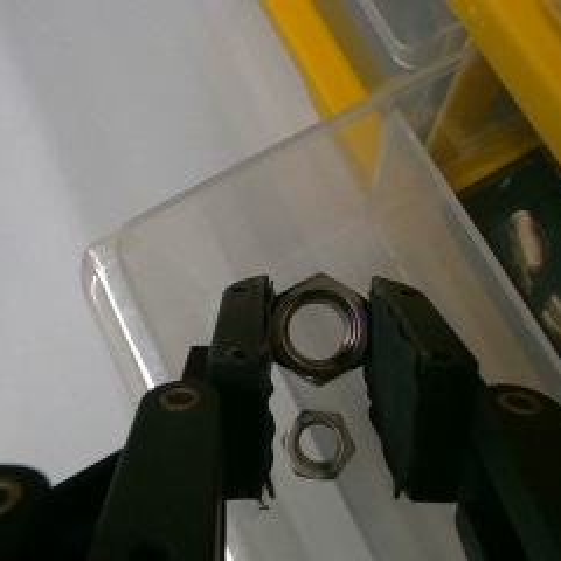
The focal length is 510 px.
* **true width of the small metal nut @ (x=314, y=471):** 0.9 inches
